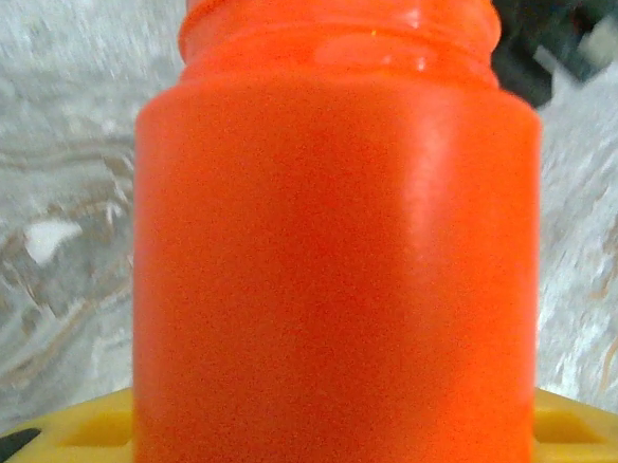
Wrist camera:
The image puts the orange bottle at (334, 255) at a depth of 4.5 centimetres.
Of the pair the spot at pixel (164, 33) and the spot at pixel (177, 439), the one farther out is the spot at pixel (164, 33).
The spot at pixel (31, 87) appears at a camera distance of 19.8 centimetres.
